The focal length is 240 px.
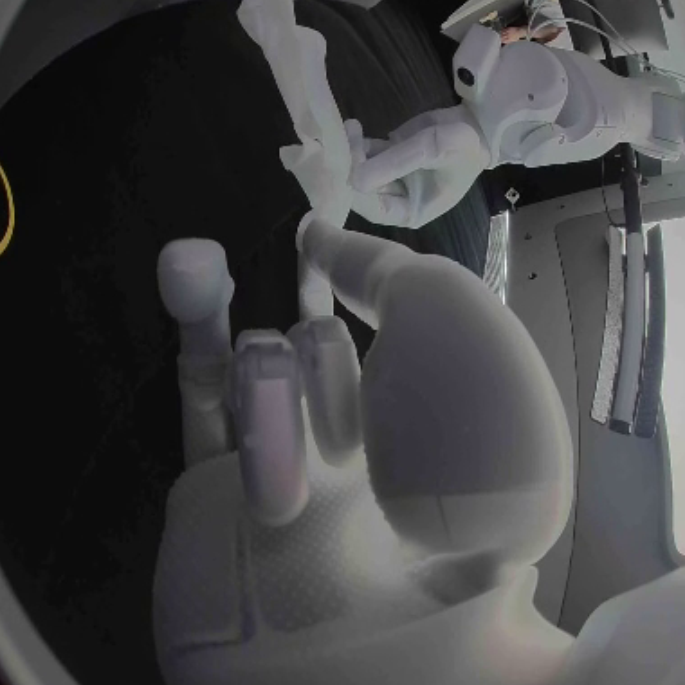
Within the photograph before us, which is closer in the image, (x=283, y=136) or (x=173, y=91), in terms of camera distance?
(x=173, y=91)

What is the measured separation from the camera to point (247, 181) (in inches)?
21.55

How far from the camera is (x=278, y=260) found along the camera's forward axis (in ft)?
2.12

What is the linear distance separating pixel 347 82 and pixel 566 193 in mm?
2506

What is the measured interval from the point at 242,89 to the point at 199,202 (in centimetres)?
31.5

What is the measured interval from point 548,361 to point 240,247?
175.3 cm

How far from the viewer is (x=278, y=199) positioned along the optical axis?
2.012 ft

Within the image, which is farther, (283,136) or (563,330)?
(563,330)

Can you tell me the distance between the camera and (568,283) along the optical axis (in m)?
1.31

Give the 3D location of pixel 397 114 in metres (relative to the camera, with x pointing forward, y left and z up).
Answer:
(1.072, -0.289, 1.005)

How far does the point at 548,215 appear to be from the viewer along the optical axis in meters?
1.72

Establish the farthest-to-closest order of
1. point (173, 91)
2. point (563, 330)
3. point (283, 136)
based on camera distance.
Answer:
point (563, 330)
point (283, 136)
point (173, 91)

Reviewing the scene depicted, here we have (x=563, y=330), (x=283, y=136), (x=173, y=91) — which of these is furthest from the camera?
(x=563, y=330)

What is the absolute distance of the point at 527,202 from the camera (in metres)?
1.98

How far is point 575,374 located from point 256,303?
171.4cm

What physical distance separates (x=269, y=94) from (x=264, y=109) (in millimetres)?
54

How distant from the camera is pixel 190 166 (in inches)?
17.44

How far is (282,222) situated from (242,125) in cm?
25.0

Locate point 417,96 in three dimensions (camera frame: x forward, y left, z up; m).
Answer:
(1.238, -0.486, 1.325)

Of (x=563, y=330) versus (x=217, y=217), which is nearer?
(x=217, y=217)

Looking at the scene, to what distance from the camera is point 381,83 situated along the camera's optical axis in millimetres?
985

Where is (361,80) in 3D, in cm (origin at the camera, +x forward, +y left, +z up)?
(88.1, -7.0, 99.9)

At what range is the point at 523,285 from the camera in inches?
64.53
